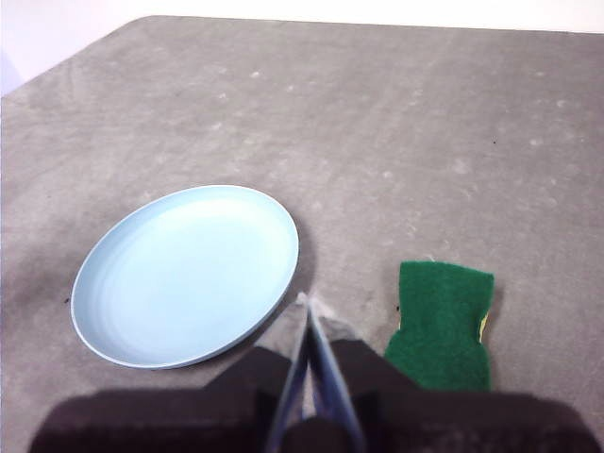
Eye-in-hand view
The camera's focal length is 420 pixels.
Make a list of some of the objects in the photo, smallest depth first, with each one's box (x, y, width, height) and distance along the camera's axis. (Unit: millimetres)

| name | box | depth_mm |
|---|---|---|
| green sponge | [385, 261, 109, 130] | 296 |
| light blue plate | [71, 186, 227, 183] | 390 |

